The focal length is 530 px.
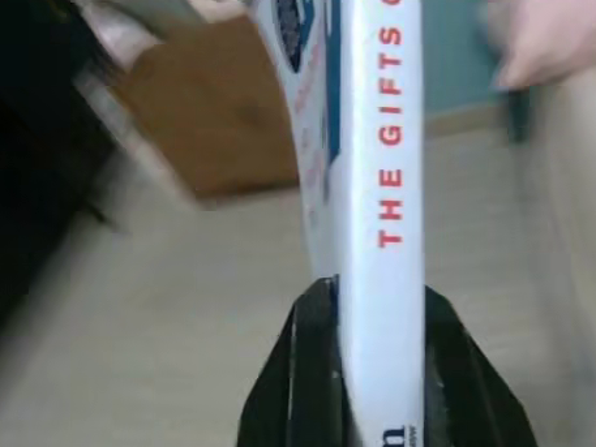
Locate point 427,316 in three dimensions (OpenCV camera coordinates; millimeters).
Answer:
(20, 15, 82)

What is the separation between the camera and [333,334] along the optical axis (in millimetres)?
77

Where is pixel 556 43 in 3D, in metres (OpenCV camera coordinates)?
(0.330, -0.230, 0.652)

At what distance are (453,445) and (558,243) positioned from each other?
2.533 ft

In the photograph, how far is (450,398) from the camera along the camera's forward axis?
6.6 centimetres

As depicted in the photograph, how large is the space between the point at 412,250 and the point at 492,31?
36.17 inches

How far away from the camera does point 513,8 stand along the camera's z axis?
2.381ft

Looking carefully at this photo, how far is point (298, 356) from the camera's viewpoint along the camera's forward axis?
0.074 meters

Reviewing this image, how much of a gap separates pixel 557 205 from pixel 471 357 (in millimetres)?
773

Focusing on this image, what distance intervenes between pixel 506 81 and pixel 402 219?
2.240 ft

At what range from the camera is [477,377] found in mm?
70

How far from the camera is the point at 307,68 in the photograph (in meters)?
0.137

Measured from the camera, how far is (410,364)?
0.234ft

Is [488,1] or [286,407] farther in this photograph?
[488,1]

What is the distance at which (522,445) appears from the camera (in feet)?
0.205

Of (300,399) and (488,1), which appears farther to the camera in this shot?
(488,1)

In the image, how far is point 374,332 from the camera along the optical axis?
71 millimetres

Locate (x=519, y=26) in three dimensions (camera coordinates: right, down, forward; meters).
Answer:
(0.291, -0.259, 0.674)

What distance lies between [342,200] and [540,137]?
0.847 m

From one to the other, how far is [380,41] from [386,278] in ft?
0.117
